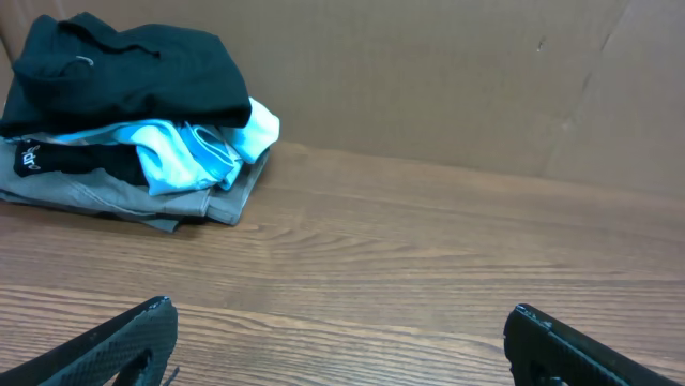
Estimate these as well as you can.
Q: Side offset from my fingertips to the dark cloth at (x=101, y=76)?
A: Left 22.3 cm
Q: How far is the black fabric at (x=41, y=157) from where the picture was taken?
A: 33.6 cm
Q: For alignment with the dark cloth at (x=101, y=76), how much vertical motion in the tool frame does the gripper need?
A: Up 3.0 cm
Q: Relative to where the hand is now, is the black fabric at (x=41, y=157) left or right?
A: Left
Q: Please report the distance between the lens and the dark cloth at (x=101, y=76).
A: 31.6 cm
